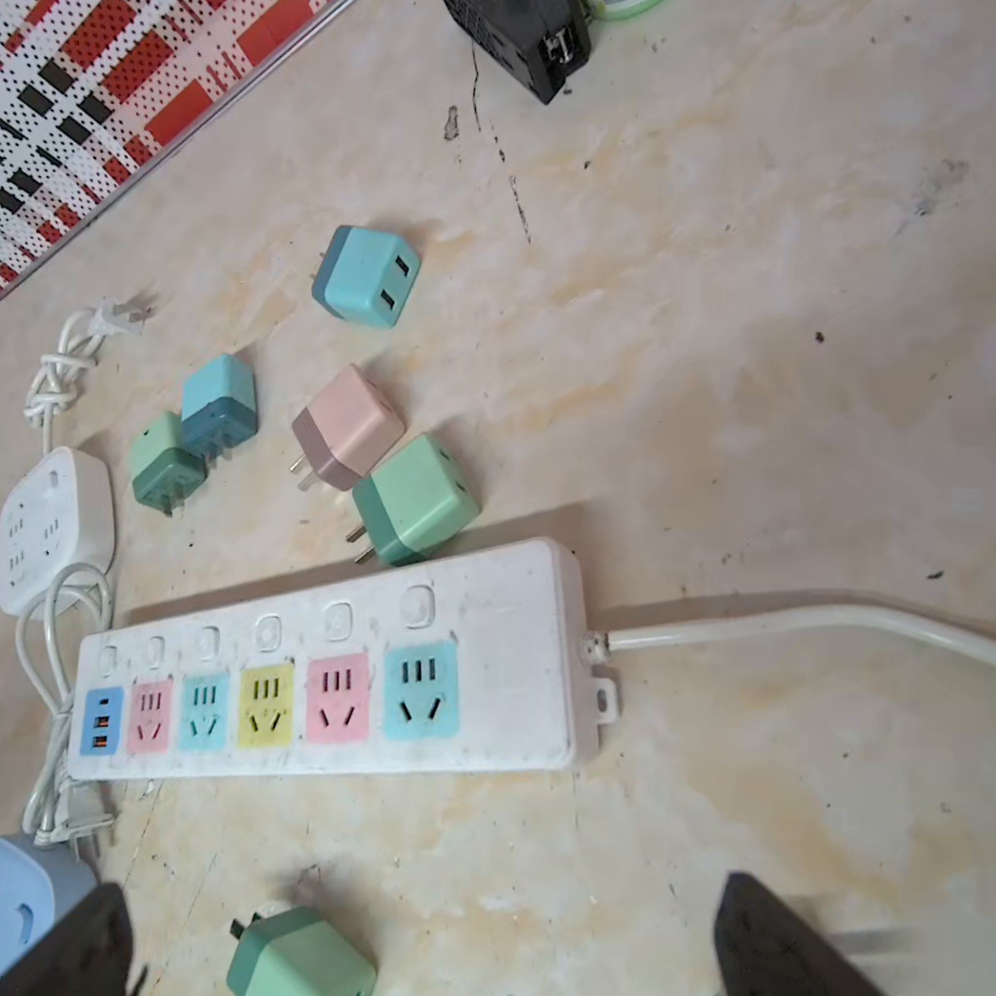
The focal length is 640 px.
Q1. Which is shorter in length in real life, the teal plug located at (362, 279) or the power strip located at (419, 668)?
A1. teal plug

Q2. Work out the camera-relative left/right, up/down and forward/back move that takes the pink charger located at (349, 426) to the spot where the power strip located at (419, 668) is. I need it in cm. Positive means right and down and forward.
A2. (3.3, 10.1, -5.5)

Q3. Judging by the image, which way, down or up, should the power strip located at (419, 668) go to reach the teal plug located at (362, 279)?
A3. up

